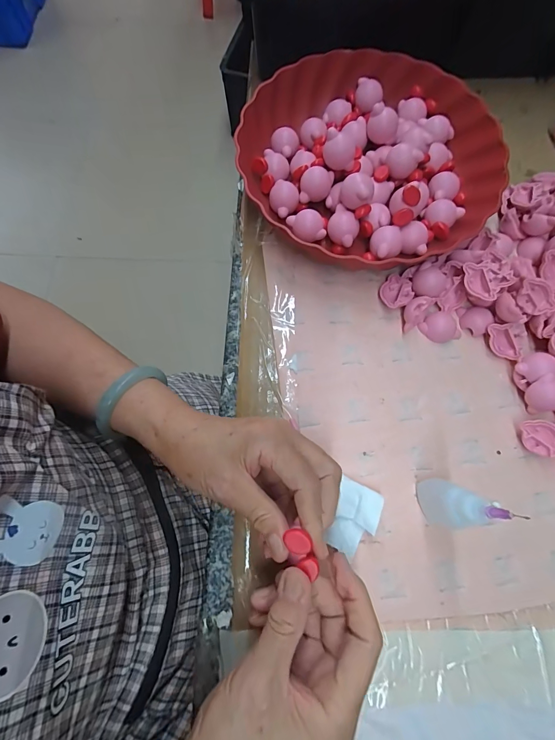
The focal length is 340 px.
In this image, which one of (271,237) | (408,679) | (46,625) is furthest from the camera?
(271,237)

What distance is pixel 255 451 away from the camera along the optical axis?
0.708ft

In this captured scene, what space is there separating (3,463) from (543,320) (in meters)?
0.409

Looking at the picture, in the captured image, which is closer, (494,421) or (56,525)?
(56,525)

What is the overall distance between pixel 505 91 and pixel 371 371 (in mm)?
415

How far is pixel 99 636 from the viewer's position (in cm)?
20.8

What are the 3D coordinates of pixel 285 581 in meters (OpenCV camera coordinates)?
(0.004, 0.122, 0.196)

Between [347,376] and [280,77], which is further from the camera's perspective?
[280,77]

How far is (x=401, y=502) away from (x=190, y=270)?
1.240 m

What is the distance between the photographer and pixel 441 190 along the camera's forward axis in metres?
0.335

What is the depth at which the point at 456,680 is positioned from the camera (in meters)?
0.237

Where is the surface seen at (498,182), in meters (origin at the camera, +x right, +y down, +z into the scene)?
(0.203, -0.172, 0.312)

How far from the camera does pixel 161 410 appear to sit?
0.251 m

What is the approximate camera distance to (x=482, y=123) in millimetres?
340

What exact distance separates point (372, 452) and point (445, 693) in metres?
0.166

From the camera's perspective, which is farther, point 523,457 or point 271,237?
point 271,237

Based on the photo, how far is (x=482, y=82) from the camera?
16.49 inches

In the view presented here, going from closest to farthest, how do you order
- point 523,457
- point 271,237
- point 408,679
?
point 408,679, point 523,457, point 271,237

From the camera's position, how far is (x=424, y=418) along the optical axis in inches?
11.49

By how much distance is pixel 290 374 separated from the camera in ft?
0.984

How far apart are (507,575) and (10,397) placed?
1.197ft

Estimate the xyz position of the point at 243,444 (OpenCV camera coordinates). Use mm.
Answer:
(-22, 48, 219)

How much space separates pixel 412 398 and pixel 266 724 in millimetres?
233
